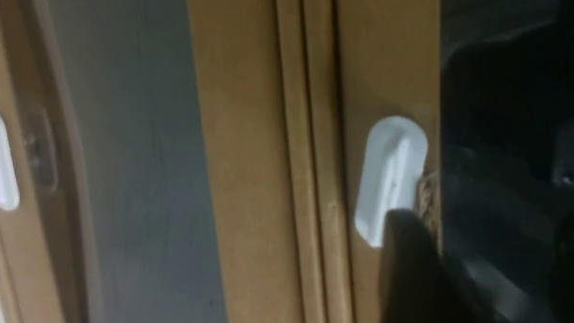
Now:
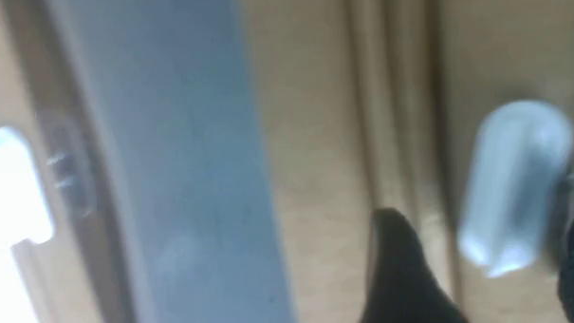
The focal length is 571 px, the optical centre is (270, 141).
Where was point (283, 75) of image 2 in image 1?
[225, 83]
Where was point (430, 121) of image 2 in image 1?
[334, 128]
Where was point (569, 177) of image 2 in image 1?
[428, 176]
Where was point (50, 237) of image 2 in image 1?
[14, 207]
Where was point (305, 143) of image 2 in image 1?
[239, 139]
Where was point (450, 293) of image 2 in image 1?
[343, 268]
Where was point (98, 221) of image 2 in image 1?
[59, 199]
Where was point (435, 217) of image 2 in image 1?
[335, 205]
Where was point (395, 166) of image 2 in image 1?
[306, 162]
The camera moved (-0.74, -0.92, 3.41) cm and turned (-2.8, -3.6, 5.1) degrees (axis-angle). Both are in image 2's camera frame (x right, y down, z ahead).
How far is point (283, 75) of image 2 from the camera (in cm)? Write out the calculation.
Match in image 1: (225, 83)
Lens distortion: small
Without the rotation = (225, 83) rotated by (2.8, 3.6, -5.1) degrees = (255, 58)
Shift in x = 255 - 283 = -28 px
Pixels from centre = 255 - 270 = -15 px
Depth = (focal length * move right - pixels from centre * move ahead) / shift = (571 * (-0.74) - (-15) * 3.41) / (-28) = (-422.54 - (-51.15)) / (-28) = -371.39 / (-28) = 13.3 cm
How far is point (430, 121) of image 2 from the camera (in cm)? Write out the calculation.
Match in image 1: (334, 128)
Lens distortion: small
Without the rotation = (334, 128) rotated by (2.8, 3.6, -5.1) degrees = (368, 92)
Shift in x = 368 - 430 = -62 px
Pixels from centre = 368 - 270 = 98 px
Depth = (focal length * move right - pixels from centre * move ahead) / shift = (571 * (-0.74) - 98 * 3.41) / (-62) = (-422.54 - 334.18) / (-62) = -756.72 / (-62) = 12.2 cm
